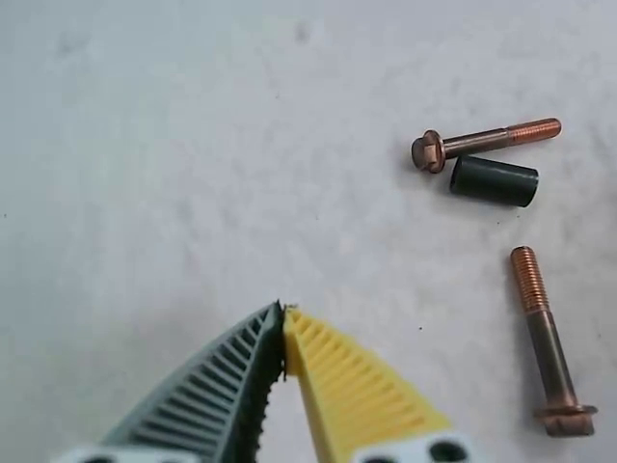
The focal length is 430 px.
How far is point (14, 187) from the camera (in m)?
0.232
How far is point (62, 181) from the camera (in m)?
0.230
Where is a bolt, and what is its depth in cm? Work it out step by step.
Position in the image: (429, 149)
Opposite edges: (411, 158), (530, 121)
Apparent size = sqrt((530 - 411)^2 + (158 - 121)^2) = 125 px
Actual size ≈ 6.2 cm
Distance = focal length * actual size / apparent size = 430 * 6.2 / 125 = 21.3 cm
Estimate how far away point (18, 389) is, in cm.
18.6
